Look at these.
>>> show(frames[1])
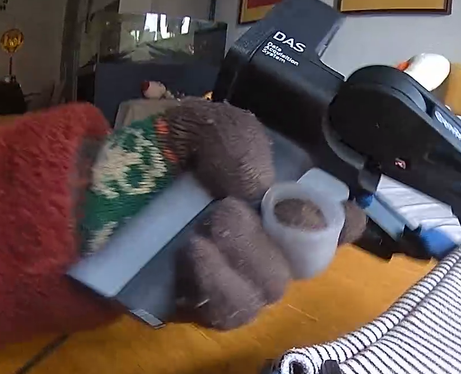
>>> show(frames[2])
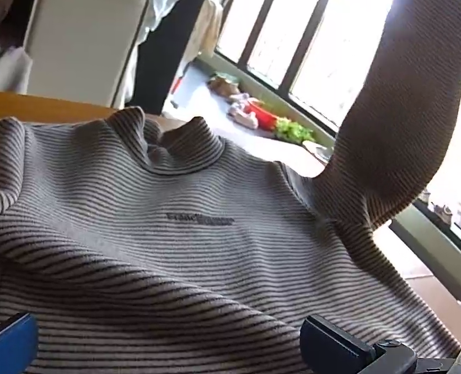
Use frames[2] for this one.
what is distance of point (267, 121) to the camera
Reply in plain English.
The scene depth at point (267, 121) is 2.74 m.
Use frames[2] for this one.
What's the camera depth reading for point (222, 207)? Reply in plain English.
Seen from the camera, point (222, 207) lies at a depth of 0.30 m.
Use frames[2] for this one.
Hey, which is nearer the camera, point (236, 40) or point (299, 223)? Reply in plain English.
In the depth comparison of point (236, 40) and point (299, 223), the closer one is point (299, 223).
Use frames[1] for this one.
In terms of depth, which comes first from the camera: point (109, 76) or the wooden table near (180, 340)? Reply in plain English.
Of point (109, 76) and the wooden table near (180, 340), the shallower in depth is the wooden table near (180, 340).
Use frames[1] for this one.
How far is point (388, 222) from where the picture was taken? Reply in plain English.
Along the camera's viewing axis, point (388, 222) is 0.22 m out.
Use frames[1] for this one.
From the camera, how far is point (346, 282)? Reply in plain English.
The camera is separated from point (346, 282) by 0.42 m.
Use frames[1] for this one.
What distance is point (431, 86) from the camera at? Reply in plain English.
Relative to the camera, point (431, 86) sits at a depth of 1.59 m.
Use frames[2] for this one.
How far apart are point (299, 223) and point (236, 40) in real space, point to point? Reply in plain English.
Point (299, 223) and point (236, 40) are 3.82 m apart.
